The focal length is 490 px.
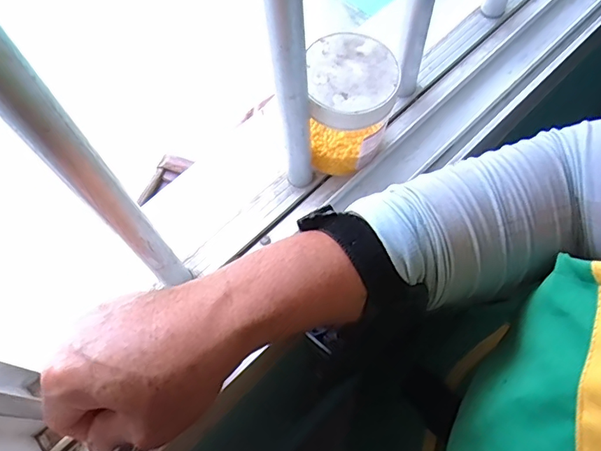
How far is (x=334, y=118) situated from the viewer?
296mm

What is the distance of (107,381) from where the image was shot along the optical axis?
21.6cm

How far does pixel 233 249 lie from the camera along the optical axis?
0.345m

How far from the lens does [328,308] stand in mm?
233

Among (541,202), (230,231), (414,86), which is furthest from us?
(414,86)

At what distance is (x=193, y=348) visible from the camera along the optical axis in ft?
0.715

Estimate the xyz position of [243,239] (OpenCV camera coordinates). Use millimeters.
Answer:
(-41, 10, 350)

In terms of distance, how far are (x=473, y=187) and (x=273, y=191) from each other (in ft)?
0.506

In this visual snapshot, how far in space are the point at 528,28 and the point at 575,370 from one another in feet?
1.016

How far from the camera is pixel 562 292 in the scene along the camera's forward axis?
0.739 ft

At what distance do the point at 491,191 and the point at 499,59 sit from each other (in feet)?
0.665

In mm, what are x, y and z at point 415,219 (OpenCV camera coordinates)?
(58, -3, 247)

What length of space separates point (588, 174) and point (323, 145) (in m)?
0.164

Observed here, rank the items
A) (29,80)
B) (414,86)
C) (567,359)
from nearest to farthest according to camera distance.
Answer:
1. (29,80)
2. (567,359)
3. (414,86)

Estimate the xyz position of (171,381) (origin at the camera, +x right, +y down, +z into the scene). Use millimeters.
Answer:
(-57, 69, 216)

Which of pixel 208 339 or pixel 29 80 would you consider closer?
pixel 29 80

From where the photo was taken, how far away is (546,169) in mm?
255

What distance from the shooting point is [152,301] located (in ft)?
0.794

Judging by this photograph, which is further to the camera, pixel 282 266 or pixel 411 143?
pixel 411 143

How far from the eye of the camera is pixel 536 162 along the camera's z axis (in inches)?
10.14

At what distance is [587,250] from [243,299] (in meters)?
0.188

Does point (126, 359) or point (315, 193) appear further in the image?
point (315, 193)

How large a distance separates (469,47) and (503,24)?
5.6 cm
